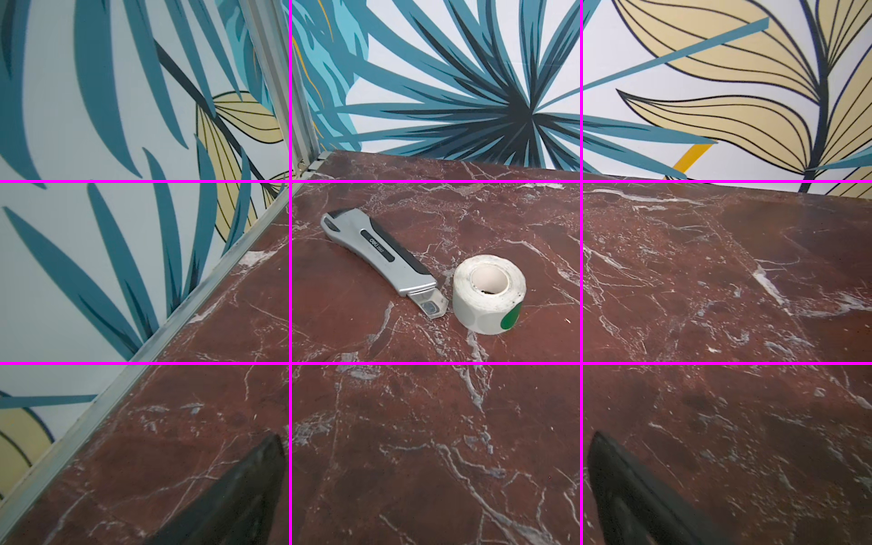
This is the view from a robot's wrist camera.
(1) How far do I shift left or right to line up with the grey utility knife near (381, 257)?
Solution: 4.3 centimeters to the left
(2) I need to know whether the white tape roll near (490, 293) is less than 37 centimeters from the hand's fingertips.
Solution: Yes
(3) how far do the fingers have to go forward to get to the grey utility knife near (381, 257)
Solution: 18.0 centimeters
